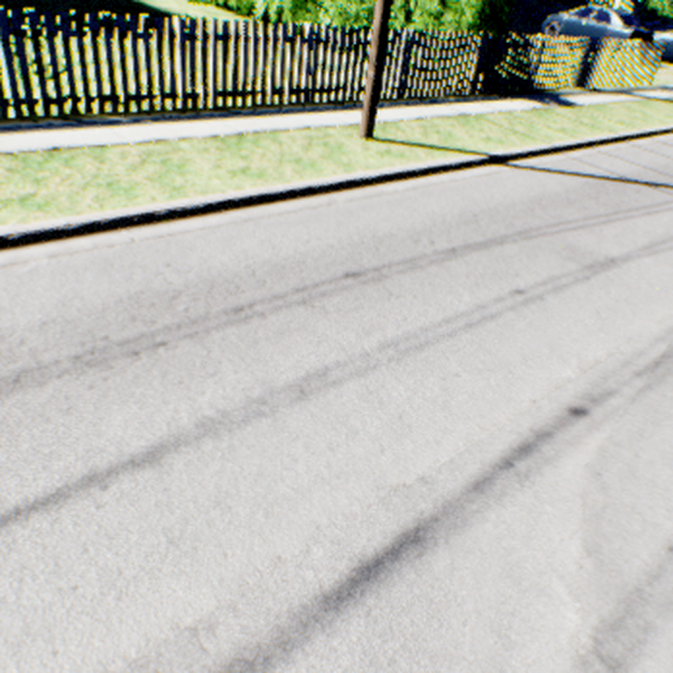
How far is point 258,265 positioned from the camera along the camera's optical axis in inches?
251

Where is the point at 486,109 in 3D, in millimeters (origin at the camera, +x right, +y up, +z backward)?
(3289, 4791, -14017)

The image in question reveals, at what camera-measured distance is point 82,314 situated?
17.1 ft

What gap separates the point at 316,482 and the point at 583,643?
5.84ft

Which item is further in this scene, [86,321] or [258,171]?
[258,171]

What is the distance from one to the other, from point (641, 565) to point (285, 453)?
7.62 feet

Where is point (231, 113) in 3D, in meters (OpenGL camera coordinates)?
(-1.65, 3.50, -10.75)

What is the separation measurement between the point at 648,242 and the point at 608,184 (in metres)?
2.59

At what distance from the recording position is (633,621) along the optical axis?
3.12m

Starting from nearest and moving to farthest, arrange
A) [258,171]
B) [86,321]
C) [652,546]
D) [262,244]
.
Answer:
1. [652,546]
2. [86,321]
3. [262,244]
4. [258,171]

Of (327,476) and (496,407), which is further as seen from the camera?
(496,407)

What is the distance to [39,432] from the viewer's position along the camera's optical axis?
13.0 ft

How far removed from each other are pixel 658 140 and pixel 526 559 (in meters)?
14.0

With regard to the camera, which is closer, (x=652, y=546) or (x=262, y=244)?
(x=652, y=546)

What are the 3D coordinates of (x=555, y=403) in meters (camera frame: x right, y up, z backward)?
(1.78, -0.55, -4.87)

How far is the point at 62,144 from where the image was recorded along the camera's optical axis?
8.36 meters

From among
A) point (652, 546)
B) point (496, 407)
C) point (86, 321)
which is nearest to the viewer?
point (652, 546)

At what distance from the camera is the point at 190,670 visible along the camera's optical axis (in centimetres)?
269

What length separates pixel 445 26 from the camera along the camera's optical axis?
15130mm

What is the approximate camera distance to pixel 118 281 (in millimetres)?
5764

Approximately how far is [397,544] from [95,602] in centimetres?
161

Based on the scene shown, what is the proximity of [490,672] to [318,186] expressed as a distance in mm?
6643

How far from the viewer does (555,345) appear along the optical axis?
18.7 ft
